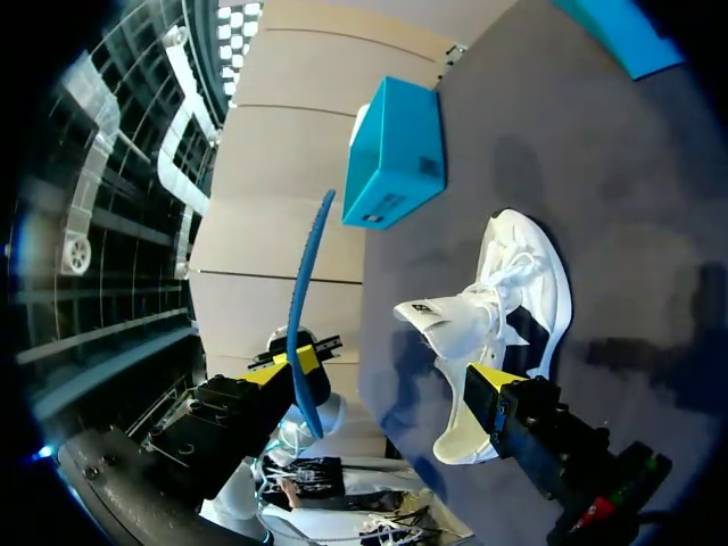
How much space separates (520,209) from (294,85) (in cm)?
207.4

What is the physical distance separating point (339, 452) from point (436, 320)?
238.4 centimetres

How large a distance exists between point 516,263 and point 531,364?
100 millimetres

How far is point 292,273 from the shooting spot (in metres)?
1.604

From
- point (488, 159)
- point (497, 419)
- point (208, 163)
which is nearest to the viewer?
point (497, 419)

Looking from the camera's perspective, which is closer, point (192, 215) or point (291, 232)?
point (291, 232)

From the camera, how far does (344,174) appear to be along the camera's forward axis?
1800mm

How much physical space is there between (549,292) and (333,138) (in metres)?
1.960

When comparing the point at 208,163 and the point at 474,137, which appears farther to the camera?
the point at 208,163

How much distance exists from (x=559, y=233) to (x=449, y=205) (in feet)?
0.800

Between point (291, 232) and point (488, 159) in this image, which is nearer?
point (488, 159)

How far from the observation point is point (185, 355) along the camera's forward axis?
208.46 inches

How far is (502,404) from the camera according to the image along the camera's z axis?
0.069 meters

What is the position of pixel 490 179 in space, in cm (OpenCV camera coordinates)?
(17.2, -15.6, 32.0)

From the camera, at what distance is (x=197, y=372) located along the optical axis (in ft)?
17.855

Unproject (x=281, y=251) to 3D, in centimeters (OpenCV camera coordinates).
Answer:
(-70.5, -19.9, 160.9)

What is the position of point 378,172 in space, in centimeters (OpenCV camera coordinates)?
(-0.3, -19.4, 40.3)

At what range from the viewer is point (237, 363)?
1698 mm

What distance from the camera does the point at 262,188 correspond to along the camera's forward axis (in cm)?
162.0

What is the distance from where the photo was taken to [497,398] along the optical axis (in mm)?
73

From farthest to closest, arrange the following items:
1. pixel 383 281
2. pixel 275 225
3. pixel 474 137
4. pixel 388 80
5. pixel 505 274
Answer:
1. pixel 275 225
2. pixel 383 281
3. pixel 388 80
4. pixel 474 137
5. pixel 505 274

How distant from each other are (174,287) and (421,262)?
24.651ft

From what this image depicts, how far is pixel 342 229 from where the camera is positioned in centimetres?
180.6
